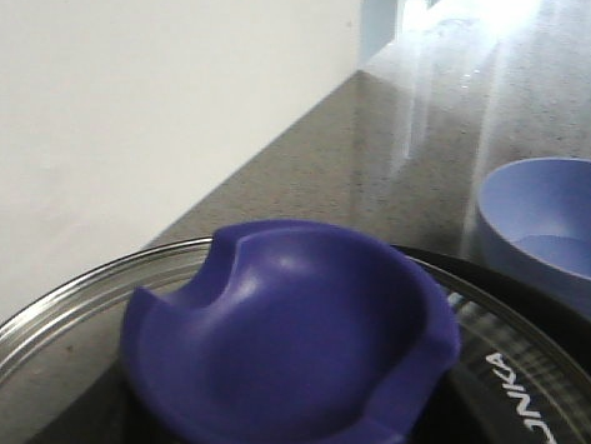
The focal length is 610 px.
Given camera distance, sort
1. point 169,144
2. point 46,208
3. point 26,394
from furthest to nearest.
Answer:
point 169,144 → point 46,208 → point 26,394

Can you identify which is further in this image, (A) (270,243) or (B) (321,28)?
(B) (321,28)

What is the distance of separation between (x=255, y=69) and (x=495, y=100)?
0.30m

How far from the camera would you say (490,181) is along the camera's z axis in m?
0.44

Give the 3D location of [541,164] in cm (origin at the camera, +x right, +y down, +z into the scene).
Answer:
(18.0, -4.2, 45.3)

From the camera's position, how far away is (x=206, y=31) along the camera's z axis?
0.46m

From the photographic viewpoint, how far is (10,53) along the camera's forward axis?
1.046 ft

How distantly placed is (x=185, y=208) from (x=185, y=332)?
0.41 m

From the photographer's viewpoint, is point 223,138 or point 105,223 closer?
point 105,223

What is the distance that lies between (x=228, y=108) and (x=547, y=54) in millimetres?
503

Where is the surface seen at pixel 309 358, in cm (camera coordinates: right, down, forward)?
(0.2, 2.4, 10.8)

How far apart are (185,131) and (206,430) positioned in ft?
1.33

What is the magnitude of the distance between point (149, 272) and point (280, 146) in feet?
1.38

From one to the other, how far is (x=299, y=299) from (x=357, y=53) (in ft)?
2.22

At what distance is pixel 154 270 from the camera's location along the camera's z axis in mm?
192

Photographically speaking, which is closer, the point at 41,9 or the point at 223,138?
the point at 41,9

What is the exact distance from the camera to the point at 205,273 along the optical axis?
0.394 feet

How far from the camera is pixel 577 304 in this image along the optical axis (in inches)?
14.88

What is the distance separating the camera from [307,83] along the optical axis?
0.65 metres

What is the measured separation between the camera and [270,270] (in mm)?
121

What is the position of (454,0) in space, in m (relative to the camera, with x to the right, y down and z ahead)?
(0.258, -0.360, 1.009)

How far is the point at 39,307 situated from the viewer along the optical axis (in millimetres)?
176

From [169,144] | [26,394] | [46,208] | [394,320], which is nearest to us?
[394,320]
